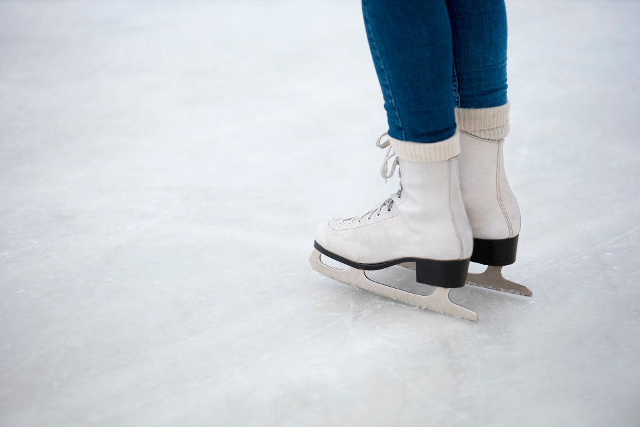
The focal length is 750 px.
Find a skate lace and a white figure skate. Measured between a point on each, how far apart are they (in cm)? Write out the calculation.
Skate lace: at (386, 177), depth ~ 119.9 cm
White figure skate: at (406, 235), depth ~ 114.4 cm
Offset in the image plane ~ 9.5 cm
Depth offset = 119.9 - 114.4 = 5.5 cm
Straight-line distance = sqrt(offset in the image plane**2 + depth offset**2) = sqrt(9.5**2 + 5.5**2) = 11.0 cm
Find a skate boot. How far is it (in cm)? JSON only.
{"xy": [488, 196], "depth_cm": 114.5}
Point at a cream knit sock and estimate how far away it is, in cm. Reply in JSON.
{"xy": [484, 121], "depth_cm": 111.7}
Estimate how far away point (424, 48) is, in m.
1.005
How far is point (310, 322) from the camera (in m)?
1.142
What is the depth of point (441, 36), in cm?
100.7
